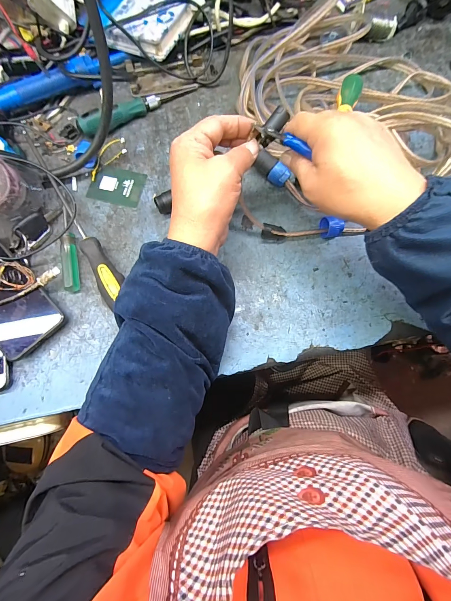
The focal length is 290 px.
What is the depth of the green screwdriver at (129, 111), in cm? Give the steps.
Edges: (75, 126), (197, 87)
True span parallel to the image plane ≈ 18.8 cm
Span in pixels = √((197 − 75)² + (126 − 87)²) = 128 px
Distance from the camera = focal length × true span ÷ span in pixels = 290 × 18.8 ÷ 128 = 42.6 cm
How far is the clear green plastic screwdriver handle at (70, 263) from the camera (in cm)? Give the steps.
Edges: (66, 233), (73, 293)
True span parallel to the image plane ≈ 7.7 cm
Span in pixels = √((73 − 66)² + (293 − 233)²) = 60 px
Distance from the camera = focal length × true span ÷ span in pixels = 290 × 7.7 ÷ 60 = 37.2 cm
